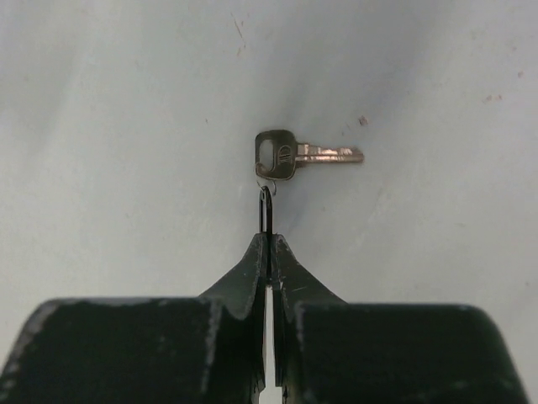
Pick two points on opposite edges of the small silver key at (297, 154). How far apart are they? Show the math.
Actual size ≈ 5.2 cm
Edge pixels: (255, 154), (363, 154)
Apparent size = 363 − 255 = 108 px
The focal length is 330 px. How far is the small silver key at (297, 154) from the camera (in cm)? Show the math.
Distance = focal length × actual size ÷ apparent size = 330 × 5.2 ÷ 108 = 15.9 cm
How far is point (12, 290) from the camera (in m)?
0.193
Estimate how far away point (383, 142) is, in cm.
15.7
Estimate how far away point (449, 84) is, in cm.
14.8
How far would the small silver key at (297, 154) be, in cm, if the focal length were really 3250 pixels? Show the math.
Distance = focal length × actual size ÷ apparent size = 3250 × 5.2 ÷ 108 = 156.5 cm
